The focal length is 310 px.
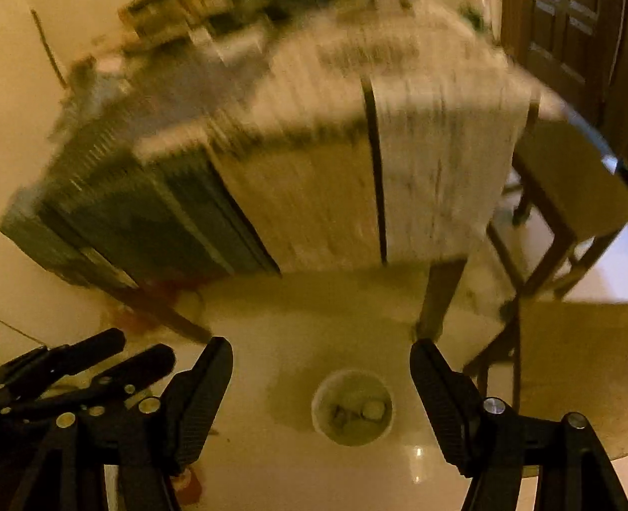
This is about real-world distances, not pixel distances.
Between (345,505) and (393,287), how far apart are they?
0.637 m

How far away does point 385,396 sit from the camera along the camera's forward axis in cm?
62.1

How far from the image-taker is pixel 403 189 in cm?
24.3

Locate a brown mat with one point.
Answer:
(593, 376)

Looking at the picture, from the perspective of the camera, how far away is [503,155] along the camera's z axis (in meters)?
0.200

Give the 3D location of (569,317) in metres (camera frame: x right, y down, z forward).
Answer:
(0.362, 0.085, 0.321)

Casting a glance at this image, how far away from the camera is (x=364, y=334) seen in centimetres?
83.7

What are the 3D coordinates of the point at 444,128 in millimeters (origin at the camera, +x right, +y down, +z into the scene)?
(89, -89, 188)

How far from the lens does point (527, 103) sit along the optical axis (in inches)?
6.30

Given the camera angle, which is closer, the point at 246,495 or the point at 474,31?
the point at 474,31

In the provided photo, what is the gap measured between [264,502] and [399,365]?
54.7cm

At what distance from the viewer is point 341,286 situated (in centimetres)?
93.0

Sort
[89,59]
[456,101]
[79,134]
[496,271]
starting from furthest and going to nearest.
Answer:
[496,271] → [89,59] → [79,134] → [456,101]

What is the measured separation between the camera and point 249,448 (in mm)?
735

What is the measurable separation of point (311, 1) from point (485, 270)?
840 millimetres

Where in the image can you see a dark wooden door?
(568,9)

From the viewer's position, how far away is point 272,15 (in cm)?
33.4

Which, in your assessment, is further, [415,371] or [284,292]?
[284,292]

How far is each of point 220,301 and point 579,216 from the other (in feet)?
3.345
